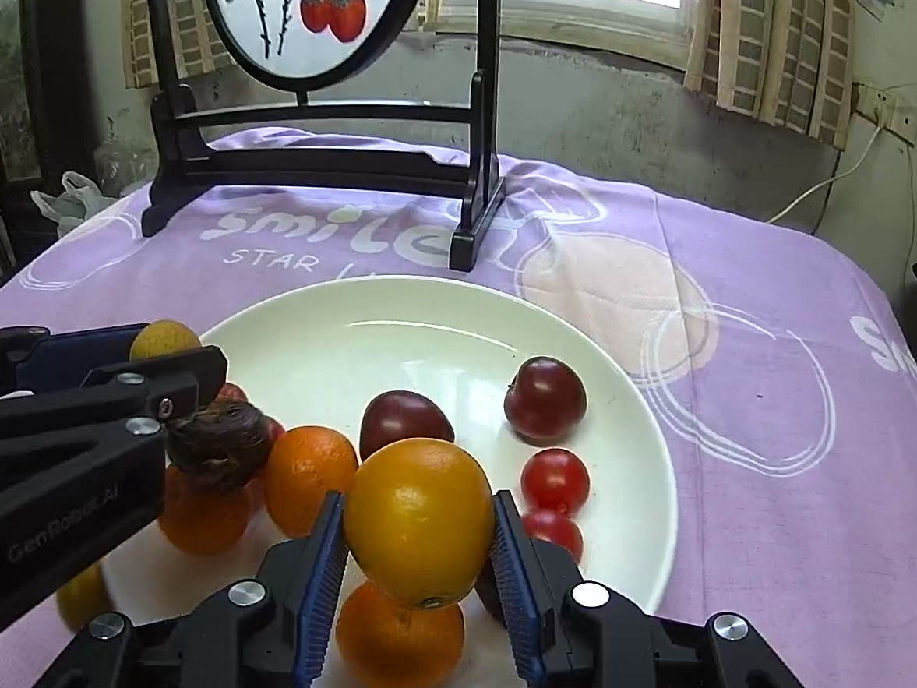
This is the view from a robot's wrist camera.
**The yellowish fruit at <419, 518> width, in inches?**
Roughly 1.4 in.

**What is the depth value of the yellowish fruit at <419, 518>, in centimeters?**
Roughly 10.0 cm.

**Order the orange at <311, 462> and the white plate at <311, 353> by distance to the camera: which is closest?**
The orange.

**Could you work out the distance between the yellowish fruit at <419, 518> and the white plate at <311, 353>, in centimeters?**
Roughly 19.0 cm.

